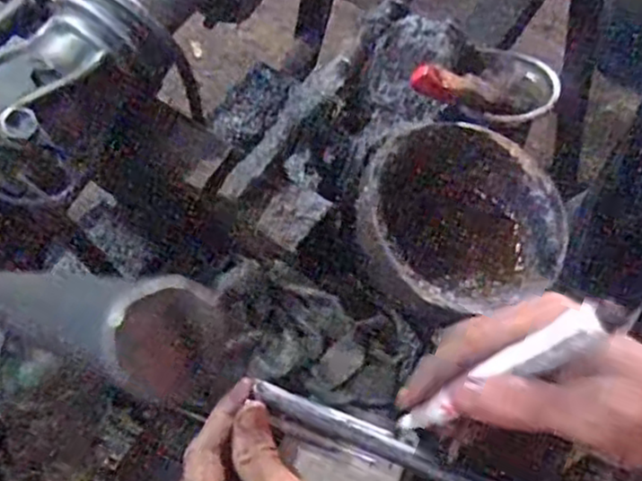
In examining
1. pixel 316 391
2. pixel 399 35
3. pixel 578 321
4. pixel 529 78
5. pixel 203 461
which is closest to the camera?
pixel 578 321

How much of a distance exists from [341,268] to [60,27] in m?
0.206

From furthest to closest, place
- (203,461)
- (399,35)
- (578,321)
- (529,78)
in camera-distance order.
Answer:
(529,78), (399,35), (203,461), (578,321)

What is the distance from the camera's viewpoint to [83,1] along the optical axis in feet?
1.239

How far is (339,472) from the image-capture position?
379 millimetres

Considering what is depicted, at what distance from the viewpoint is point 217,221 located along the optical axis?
407 mm

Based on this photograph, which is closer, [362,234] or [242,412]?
[242,412]

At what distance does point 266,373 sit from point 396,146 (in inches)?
6.18

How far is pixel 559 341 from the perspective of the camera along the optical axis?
0.994ft

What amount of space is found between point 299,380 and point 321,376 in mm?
14

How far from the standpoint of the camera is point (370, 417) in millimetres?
403

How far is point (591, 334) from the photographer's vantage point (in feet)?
0.972

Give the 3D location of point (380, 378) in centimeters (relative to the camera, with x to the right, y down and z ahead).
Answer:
(3.5, 8.1, 41.6)

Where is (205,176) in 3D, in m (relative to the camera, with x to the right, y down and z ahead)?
(-0.066, -0.037, 0.402)

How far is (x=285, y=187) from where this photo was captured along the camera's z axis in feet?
1.357

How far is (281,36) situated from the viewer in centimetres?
137.7

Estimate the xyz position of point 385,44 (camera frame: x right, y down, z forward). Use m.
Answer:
(0.041, -0.126, 0.451)

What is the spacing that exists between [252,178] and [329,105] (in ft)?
0.220

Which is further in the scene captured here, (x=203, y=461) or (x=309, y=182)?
(x=309, y=182)

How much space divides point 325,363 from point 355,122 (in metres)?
0.149

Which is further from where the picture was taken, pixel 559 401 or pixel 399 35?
pixel 399 35

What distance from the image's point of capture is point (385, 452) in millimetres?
372

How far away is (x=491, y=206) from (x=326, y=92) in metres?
0.131
